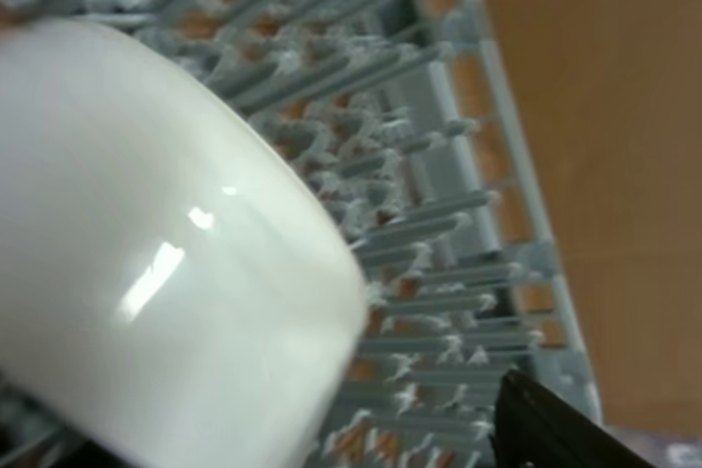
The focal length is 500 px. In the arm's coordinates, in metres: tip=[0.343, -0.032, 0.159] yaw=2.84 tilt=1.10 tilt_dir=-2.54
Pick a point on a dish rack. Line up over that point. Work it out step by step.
Dish rack: pixel (462, 218)
Where the gripper would land: (44, 391)
Offset right in the image ≈ 0.262 m
Offset up in the image ≈ 0.133 m
Image right, in the arm's axes = (cos(yaw), sin(yaw)) = (cos(2.84), sin(2.84)) = (-0.955, 0.297)
Image up, in the arm's axes = (-sin(yaw), cos(yaw)) = (-0.297, -0.955)
Move = offset right × image right + offset up × image up = 0.262 × (-0.955, 0.297) + 0.133 × (-0.297, -0.955) = (-0.290, -0.049) m
Target = tip + move = (0.343, -0.032) + (-0.290, -0.049) = (0.053, -0.081) m
Length of the move = √((-0.290)² + (-0.049)²) = 0.294 m
Lined up before moving (within 0.02 m)? 0.294 ≥ 0.02, so no
